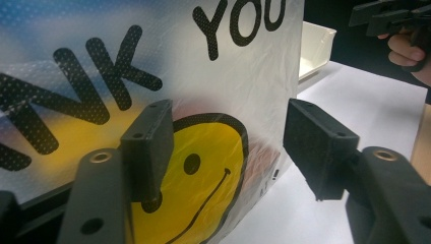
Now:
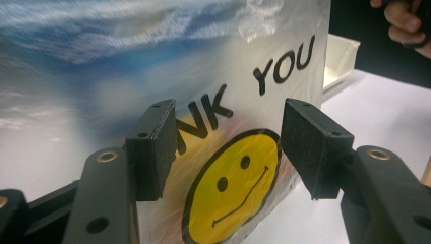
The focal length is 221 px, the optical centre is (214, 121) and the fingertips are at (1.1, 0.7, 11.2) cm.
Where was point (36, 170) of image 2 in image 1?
out of view
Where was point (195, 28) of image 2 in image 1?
out of view
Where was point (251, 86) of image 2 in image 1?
[193, 42]
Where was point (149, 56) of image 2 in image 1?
out of view
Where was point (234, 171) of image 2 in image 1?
[173, 178]
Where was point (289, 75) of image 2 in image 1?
[254, 34]
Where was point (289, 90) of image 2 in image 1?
[256, 59]
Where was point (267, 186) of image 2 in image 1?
[229, 196]
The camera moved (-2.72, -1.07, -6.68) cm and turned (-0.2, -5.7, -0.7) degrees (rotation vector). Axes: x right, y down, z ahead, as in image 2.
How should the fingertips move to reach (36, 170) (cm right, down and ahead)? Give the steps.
Same point in image 1: out of view, so can't triangulate
Estimated depth ~ 8.9 cm
Right of the camera = (x - centre x) * depth / focal length = (36 - 214) * 8.9 / 221 = -7.2 cm
Down from the camera = (y - centre y) * depth / focal length = (170 - 121) * 8.9 / 221 = 2.0 cm
From the fingertips = (right, down, depth) - fingertips = (-7.2, 2.0, 8.9) - (1.1, 0.7, 11.2) = (-8.3, 1.3, -2.3) cm
Between the fingers? no
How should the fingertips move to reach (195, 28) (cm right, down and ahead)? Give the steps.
Same point in image 1: out of view, so can't triangulate
Estimated depth ~ 12.0 cm
Right of the camera = (x - centre x) * depth / focal length = (195 - 214) * 12.0 / 221 = -1.0 cm
Down from the camera = (y - centre y) * depth / focal length = (28 - 121) * 12.0 / 221 = -5.0 cm
From the fingertips = (right, down, depth) - fingertips = (-1.0, -5.0, 12.0) - (1.1, 0.7, 11.2) = (-2.1, -5.7, 0.8) cm
Between the fingers? no
